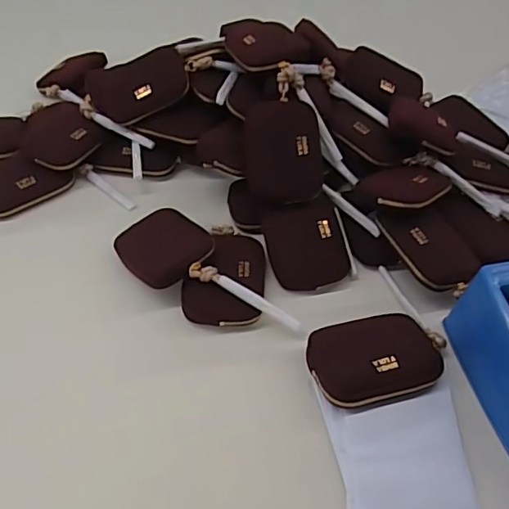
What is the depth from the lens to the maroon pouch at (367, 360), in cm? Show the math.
Opposite edges: (312, 376), (436, 345)
True size parallel to the image plane ≈ 11.9 cm
Size in the image = √((436 − 312)² + (376 − 345)²) = 128 px
Focal length ≈ 510 px
Distance from the camera = focal length × true size ÷ size in the image = 510 × 11.9 ÷ 128 = 47.4 cm
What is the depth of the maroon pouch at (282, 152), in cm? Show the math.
Opposite edges: (282, 101), (282, 205)
True size parallel to the image plane ≈ 11.6 cm
Size in the image = 205 − 101 = 104 px
Distance from the camera = focal length × true size ÷ size in the image = 510 × 11.6 ÷ 104 = 56.9 cm
